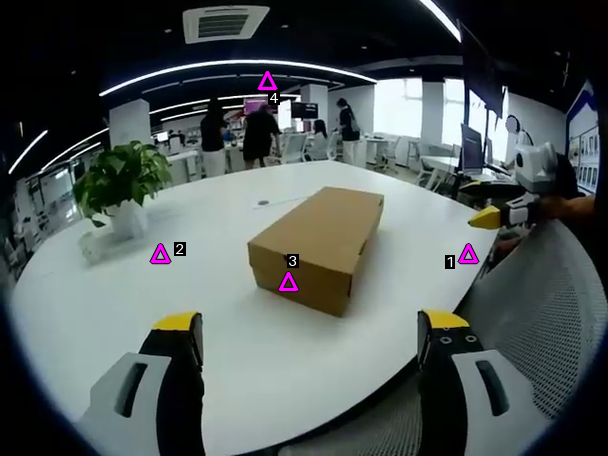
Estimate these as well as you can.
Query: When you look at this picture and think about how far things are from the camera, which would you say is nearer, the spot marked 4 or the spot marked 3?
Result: spot marked 3
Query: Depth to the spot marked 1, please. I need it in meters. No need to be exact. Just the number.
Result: 0.39
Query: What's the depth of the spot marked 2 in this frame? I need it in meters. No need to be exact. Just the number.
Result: 0.40
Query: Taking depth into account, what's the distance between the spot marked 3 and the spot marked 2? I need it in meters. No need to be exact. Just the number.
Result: 0.37
